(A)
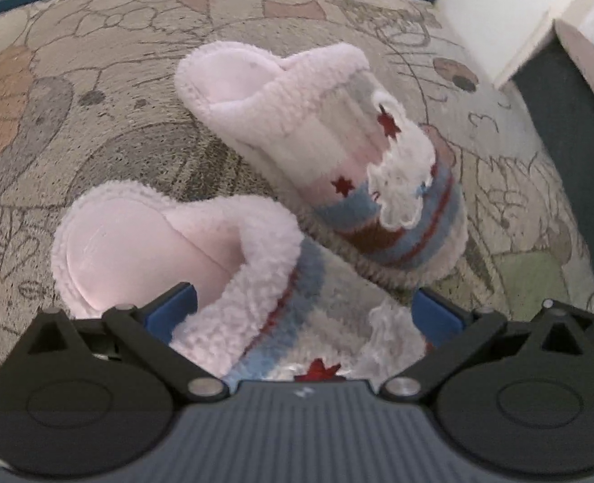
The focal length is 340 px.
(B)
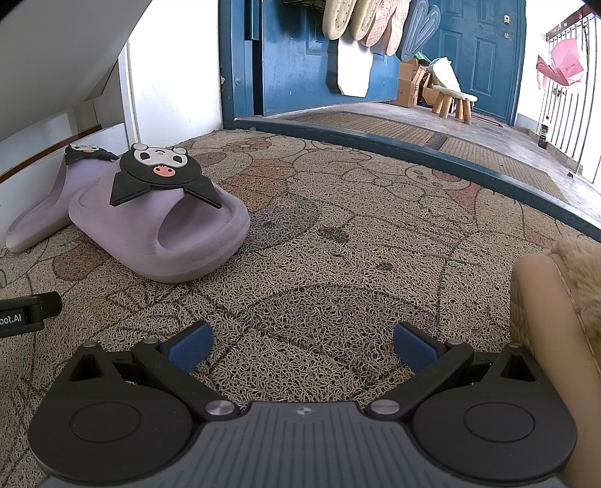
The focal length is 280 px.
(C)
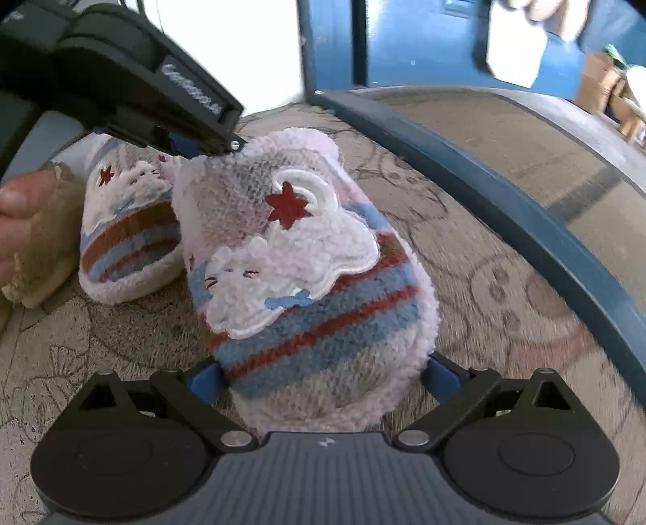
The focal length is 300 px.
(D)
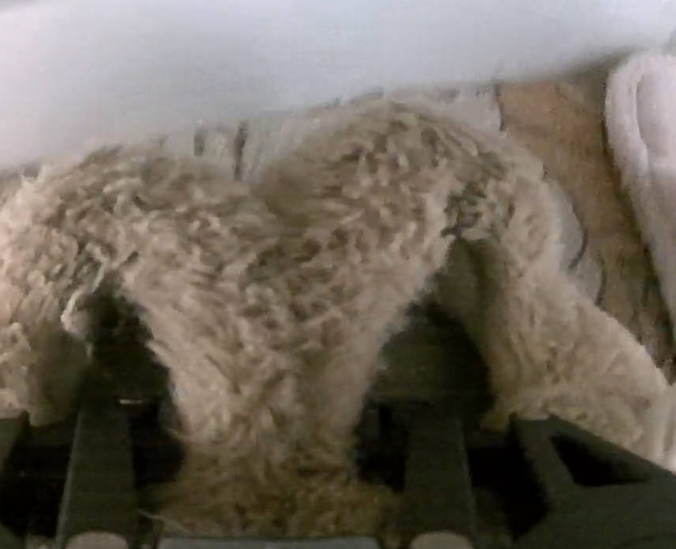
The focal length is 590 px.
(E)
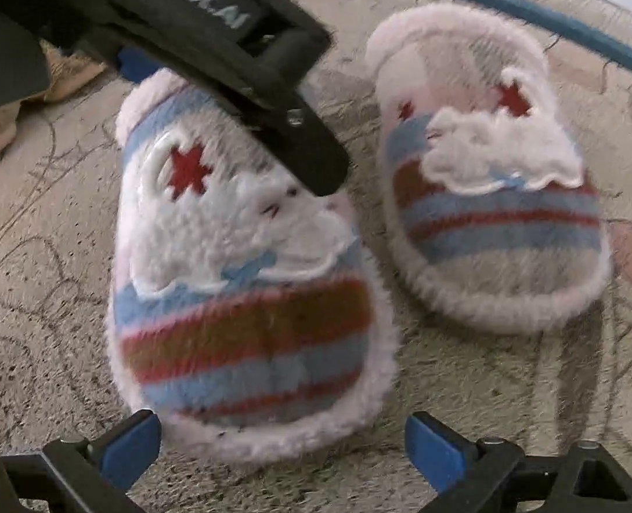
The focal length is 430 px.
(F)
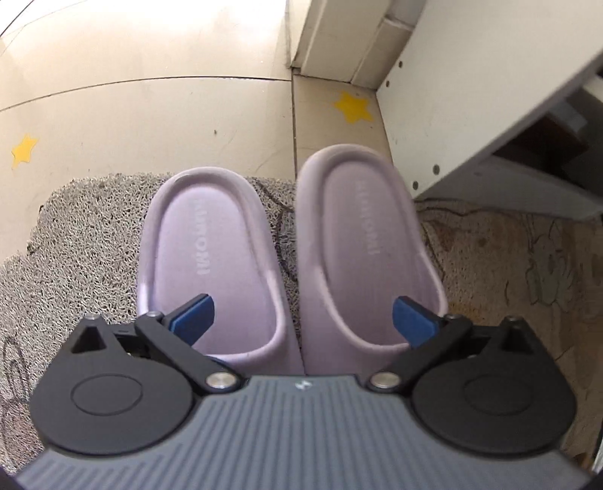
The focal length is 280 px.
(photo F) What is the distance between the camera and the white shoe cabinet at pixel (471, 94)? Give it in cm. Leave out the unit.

14.8

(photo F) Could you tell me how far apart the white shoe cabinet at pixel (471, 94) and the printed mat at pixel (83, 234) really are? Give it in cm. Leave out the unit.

30.2

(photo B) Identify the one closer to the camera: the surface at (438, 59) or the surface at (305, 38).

surface at (305, 38)

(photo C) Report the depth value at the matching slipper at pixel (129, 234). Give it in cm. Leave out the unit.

16.8

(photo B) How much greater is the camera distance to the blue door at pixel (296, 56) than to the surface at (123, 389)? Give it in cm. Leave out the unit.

53.0

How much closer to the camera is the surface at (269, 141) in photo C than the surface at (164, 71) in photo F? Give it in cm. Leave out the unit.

11.9

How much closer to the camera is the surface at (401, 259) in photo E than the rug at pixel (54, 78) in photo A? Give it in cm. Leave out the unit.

4.7

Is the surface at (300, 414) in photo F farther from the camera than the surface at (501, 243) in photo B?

No.

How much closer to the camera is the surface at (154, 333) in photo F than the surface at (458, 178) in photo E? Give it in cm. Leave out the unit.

10.3

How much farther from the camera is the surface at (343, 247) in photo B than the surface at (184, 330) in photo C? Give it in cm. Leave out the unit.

5.8

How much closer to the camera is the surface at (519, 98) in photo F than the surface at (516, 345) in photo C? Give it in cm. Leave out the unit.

3.3

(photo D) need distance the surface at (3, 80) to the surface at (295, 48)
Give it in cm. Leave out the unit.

9.4

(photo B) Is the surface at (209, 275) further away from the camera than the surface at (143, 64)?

No.

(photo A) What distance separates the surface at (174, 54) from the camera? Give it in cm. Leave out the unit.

28.2

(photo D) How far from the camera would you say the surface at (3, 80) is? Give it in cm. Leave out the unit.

15.0

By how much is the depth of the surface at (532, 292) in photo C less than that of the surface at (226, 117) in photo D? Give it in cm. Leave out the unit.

4.2

